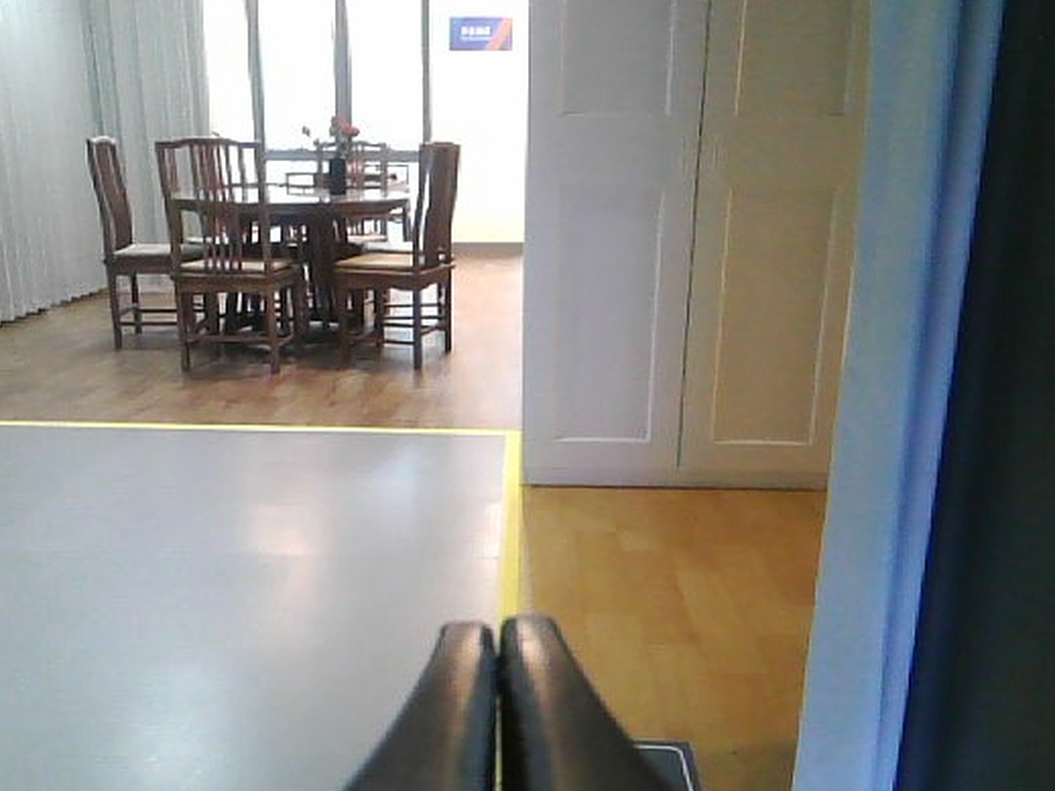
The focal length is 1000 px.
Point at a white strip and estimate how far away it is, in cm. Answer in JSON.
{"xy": [885, 501], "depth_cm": 109.1}
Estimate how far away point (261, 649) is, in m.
2.073
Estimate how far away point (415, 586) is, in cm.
233.0
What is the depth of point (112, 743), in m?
1.783
